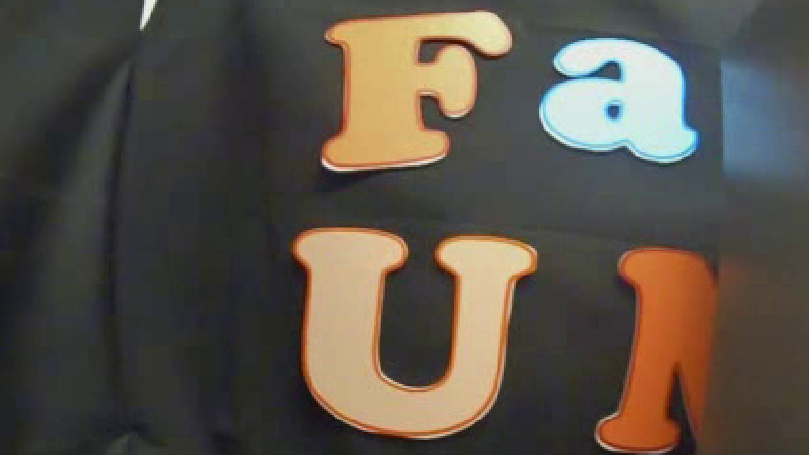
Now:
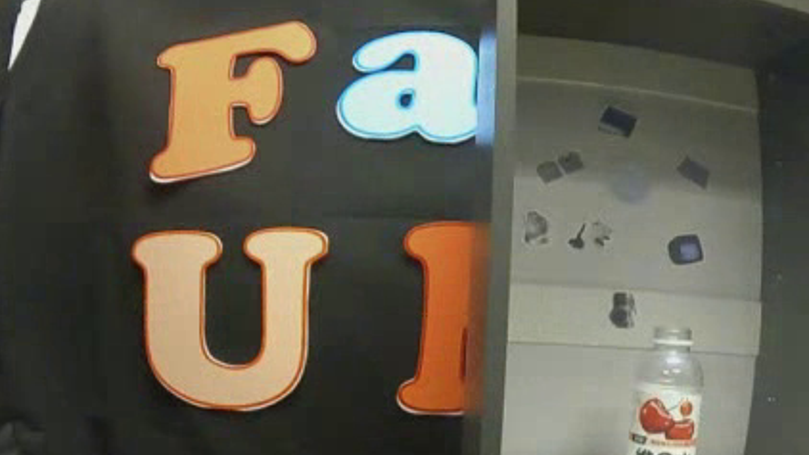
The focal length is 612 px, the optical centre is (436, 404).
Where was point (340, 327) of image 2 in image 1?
[540, 352]
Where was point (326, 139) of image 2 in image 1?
[528, 143]
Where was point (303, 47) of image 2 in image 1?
[498, 39]
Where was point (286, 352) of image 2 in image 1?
[477, 375]
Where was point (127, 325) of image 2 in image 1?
[279, 331]
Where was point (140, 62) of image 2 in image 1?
[304, 35]
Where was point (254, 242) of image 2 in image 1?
[448, 250]
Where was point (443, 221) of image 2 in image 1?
[662, 247]
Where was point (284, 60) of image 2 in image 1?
[477, 51]
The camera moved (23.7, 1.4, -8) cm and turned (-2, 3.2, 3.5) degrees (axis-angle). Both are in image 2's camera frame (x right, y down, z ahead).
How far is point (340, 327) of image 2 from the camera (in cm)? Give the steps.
Same point in image 1: (540, 352)
Lens distortion: too large to triangulate
Estimated depth: about 90.5 cm
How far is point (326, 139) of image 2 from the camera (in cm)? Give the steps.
Same point in image 1: (528, 143)
Lens distortion: too large to triangulate
Estimated depth: about 88.0 cm
